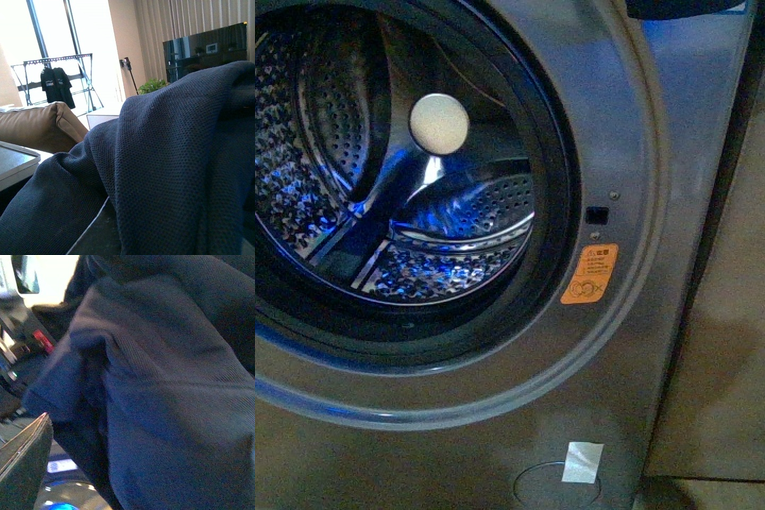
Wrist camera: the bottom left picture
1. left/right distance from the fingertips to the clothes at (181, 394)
Right 1.2 cm
